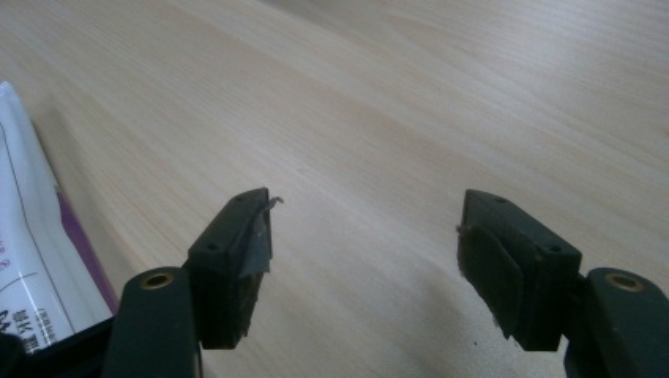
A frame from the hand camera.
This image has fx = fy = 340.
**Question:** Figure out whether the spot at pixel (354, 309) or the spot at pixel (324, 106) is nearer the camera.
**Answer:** the spot at pixel (354, 309)

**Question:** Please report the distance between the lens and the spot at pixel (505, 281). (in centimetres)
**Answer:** about 7.5 centimetres

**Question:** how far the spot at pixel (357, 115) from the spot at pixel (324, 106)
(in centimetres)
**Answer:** about 1.8 centimetres

